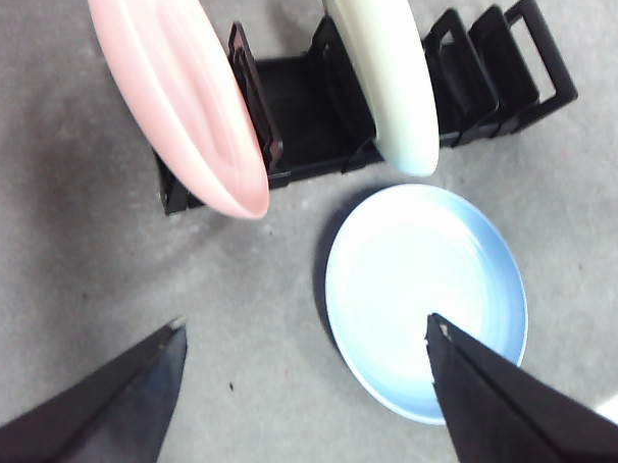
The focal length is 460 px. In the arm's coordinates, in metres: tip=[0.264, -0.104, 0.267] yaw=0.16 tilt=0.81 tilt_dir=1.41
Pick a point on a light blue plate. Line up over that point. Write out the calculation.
Light blue plate: at (416, 253)
Going straight down, the gripper lands at: (205, 384)
Error right in the image ≈ 0.186 m
Error up in the image ≈ 0.118 m
Image right, in the arm's axes = (cos(yaw), sin(yaw)) = (cos(0.16), sin(0.16)) = (0.987, 0.159)
Image up, in the arm's axes = (-sin(yaw), cos(yaw)) = (-0.159, 0.987)
Move = error right × image right + error up × image up = 0.186 × (0.987, 0.159) + 0.118 × (-0.159, 0.987) = (0.165, 0.146) m
New position = tip + move = (0.264, -0.104) + (0.165, 0.146) = (0.429, 0.042) m
Distance to move = √(0.165² + 0.146²) = 0.220 m
Lined up to begin with (within 0.02 m)? 0.220 ≥ 0.02, so no
